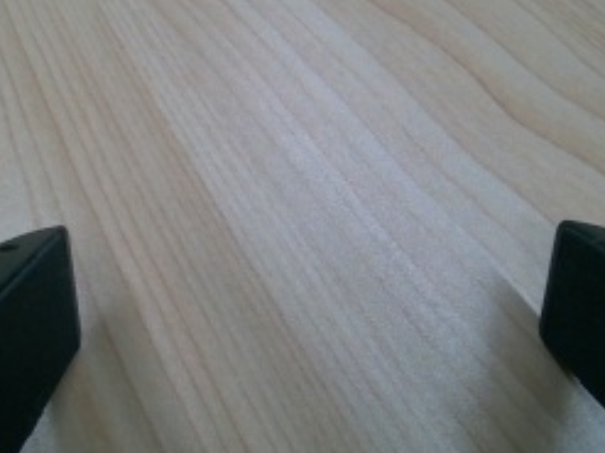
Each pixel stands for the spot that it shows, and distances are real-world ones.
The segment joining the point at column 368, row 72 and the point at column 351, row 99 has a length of one centimetre.
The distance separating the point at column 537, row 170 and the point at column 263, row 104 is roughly six centimetres.
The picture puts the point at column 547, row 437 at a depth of ten centimetres.
